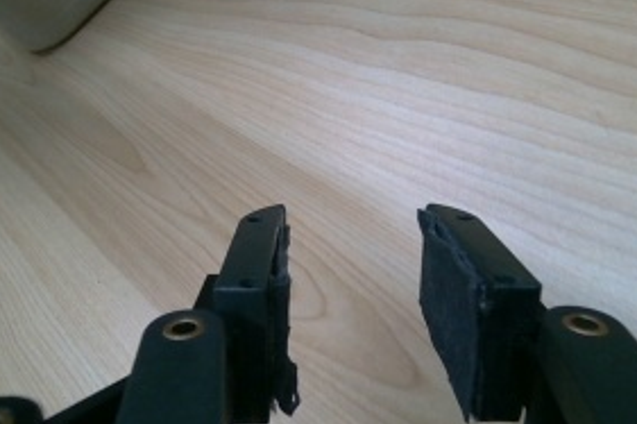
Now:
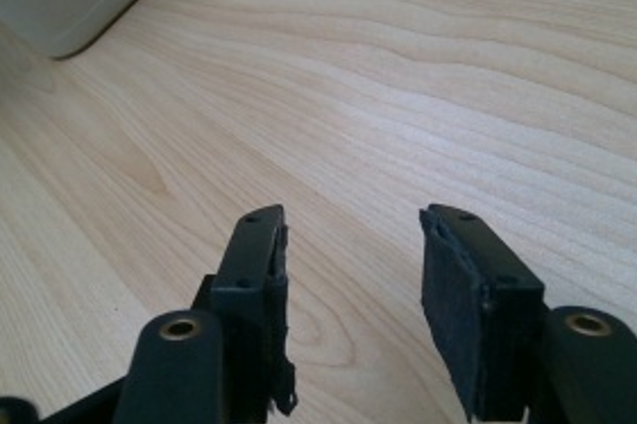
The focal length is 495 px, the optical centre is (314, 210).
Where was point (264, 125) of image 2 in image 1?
[238, 104]
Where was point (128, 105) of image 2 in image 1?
[107, 92]
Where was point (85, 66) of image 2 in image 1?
[64, 58]
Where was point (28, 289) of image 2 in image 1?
[12, 268]
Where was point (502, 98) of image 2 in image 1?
[460, 69]
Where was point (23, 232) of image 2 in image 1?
[7, 216]
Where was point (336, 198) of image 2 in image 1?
[307, 167]
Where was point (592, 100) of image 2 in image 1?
[542, 67]
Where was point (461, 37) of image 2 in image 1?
[422, 15]
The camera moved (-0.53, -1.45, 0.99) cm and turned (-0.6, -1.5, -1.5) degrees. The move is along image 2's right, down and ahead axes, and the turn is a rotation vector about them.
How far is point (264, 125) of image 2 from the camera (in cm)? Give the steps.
In image 1: (238, 104)
Lens distortion: small
Corrected for the turn = (238, 104) rotated by (0.6, 1.5, 1.5) degrees = (254, 97)
Parallax in y = 97 − 125 = -28 px
Pixels from centre = 97 − 210 = -113 px
Depth = (focal length × move down − pixels from centre × move ahead) ÷ parallax = (495 × (-1.45) − (-113) × 0.99) ÷ (-28) = (-717.75 − (-111.87)) ÷ (-28) = -605.88 ÷ (-28) = 21.6 cm
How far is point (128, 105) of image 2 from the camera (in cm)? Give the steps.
In image 1: (107, 92)
Lens distortion: small
Corrected for the turn = (107, 92) rotated by (0.6, 1.5, 1.5) degrees = (125, 83)
Parallax in y = 83 − 105 = -22 px
Pixels from centre = 83 − 210 = -127 px
Depth = (focal length × move down − pixels from centre × move ahead) ÷ parallax = (495 × (-1.45) − (-127) × 0.99) ÷ (-22) = (-717.75 − (-125.73)) ÷ (-22) = -592.02 ÷ (-22) = 26.9 cm
